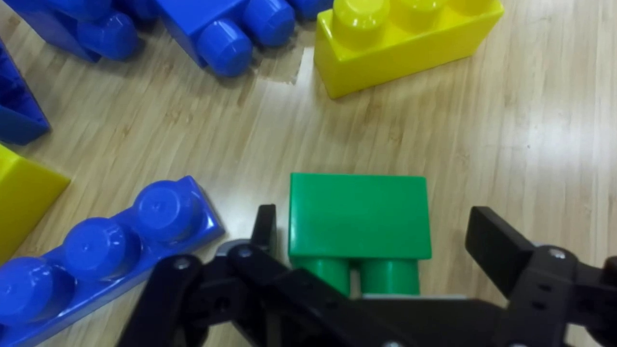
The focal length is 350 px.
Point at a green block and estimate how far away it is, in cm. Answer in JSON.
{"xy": [358, 215], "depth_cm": 15.4}
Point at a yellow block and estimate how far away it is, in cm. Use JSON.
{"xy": [384, 39], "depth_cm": 18.3}
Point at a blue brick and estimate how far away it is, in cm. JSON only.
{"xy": [56, 286], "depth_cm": 15.3}
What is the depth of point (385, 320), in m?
0.09
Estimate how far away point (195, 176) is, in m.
0.20
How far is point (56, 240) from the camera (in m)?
0.19
